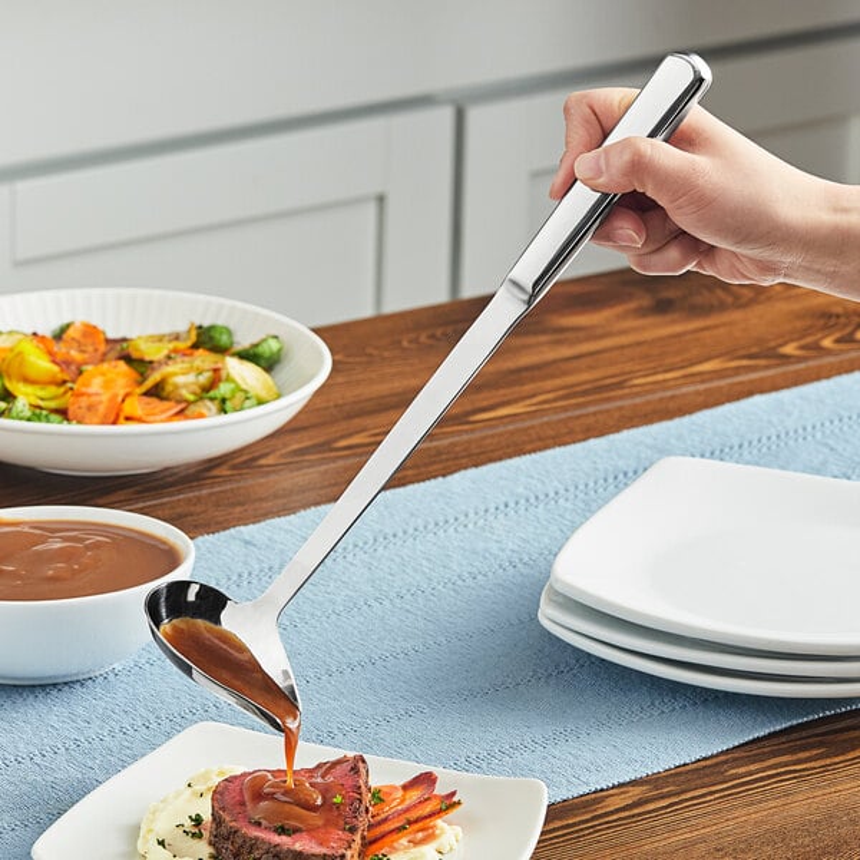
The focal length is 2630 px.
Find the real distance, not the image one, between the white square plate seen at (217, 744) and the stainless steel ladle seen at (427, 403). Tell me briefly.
The distance is about 16.8 centimeters.
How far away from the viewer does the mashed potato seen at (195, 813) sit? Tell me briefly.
101.1 centimeters, roughly.
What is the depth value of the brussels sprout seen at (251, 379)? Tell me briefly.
About 141.5 centimeters from the camera.
